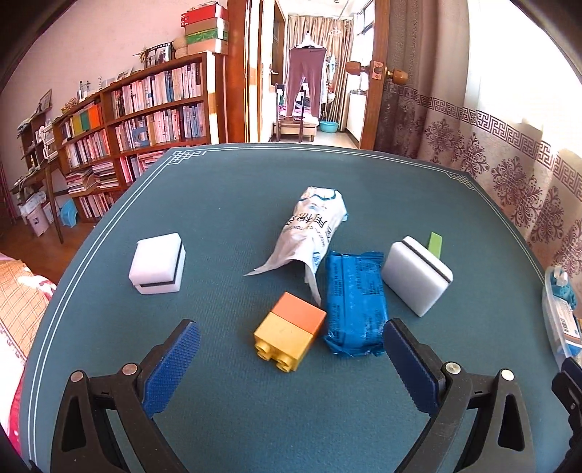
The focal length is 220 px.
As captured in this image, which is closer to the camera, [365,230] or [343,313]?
[343,313]

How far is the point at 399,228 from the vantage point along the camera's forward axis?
0.848 ft

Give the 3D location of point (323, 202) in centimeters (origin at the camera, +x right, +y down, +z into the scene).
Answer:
(2.9, -5.1, 20.8)

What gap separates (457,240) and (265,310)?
10.66 inches

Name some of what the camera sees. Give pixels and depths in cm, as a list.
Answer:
- blue packet [354,304]: 15.6 cm
- yellow-and-orange block [291,329]: 13.3 cm
- white printed bag [311,233]: 17.5 cm
- teal bench [218,204]: 27.5 cm

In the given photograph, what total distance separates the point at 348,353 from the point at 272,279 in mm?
91

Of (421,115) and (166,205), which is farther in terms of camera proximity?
(421,115)

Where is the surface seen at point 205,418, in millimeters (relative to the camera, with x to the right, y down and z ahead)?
(-58, 108, 112)

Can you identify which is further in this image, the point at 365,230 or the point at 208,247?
the point at 365,230

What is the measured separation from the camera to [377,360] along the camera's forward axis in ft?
0.483

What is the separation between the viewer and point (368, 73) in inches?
17.40

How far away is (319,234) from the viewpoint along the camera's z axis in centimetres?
17.9

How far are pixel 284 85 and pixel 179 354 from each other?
9.903 ft

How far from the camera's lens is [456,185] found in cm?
37.9

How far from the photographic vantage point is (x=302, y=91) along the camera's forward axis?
2145 millimetres

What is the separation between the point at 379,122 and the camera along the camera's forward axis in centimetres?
74.7

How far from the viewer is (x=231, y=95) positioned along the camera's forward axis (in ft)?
3.414

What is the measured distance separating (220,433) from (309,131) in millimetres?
3461
